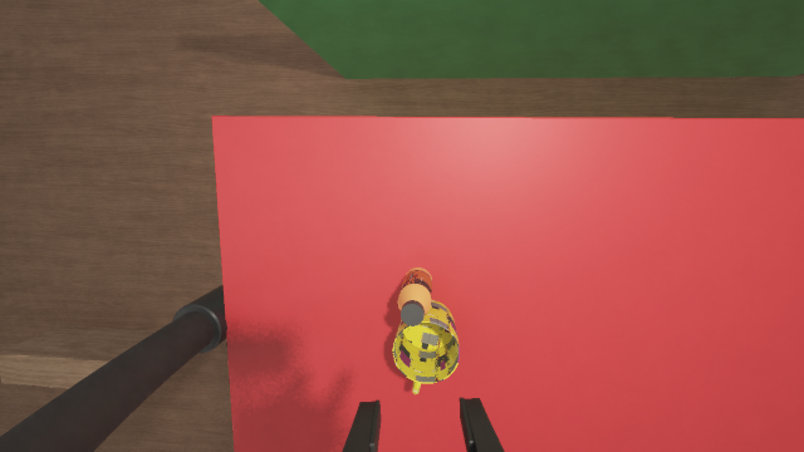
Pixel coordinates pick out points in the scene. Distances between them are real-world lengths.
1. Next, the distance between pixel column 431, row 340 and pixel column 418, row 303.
7 inches
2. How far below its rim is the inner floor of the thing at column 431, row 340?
4 inches
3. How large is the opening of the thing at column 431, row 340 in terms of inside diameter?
4 inches
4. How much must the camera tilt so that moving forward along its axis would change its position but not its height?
79 deg
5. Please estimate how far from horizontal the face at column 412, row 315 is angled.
0 deg
